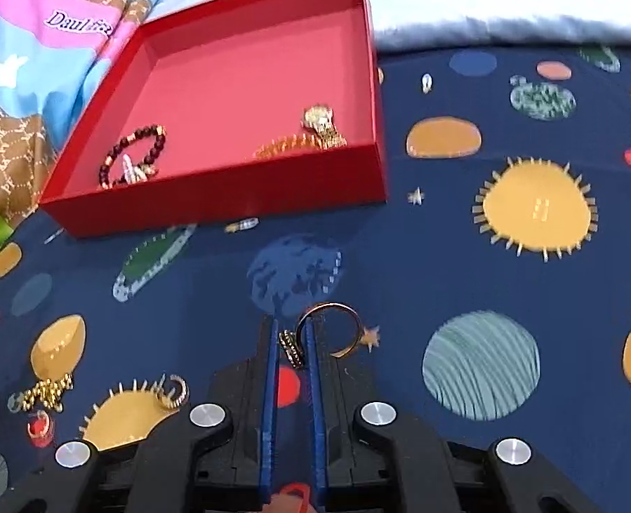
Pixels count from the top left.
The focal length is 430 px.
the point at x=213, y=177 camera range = 0.231 meters
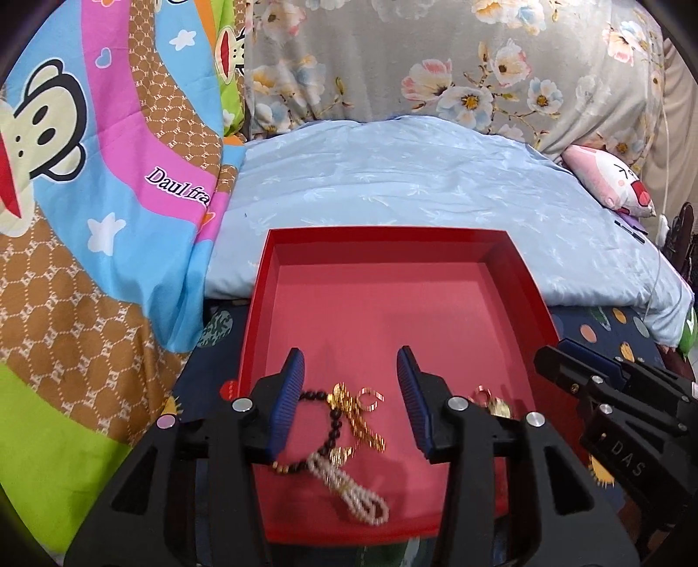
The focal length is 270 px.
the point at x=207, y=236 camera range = 0.295 meters
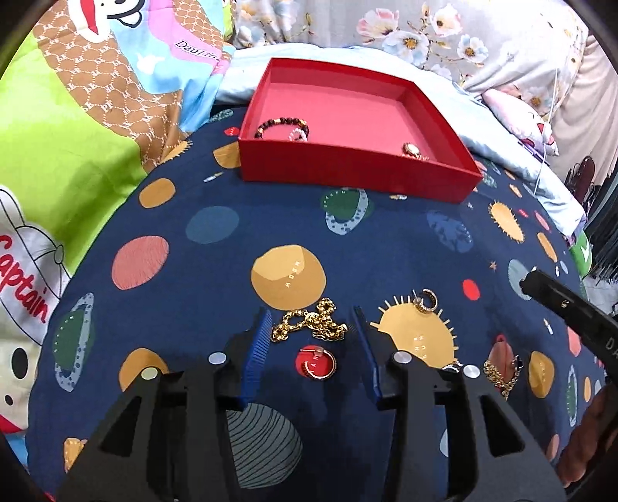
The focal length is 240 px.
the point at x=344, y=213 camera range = 0.189 meters
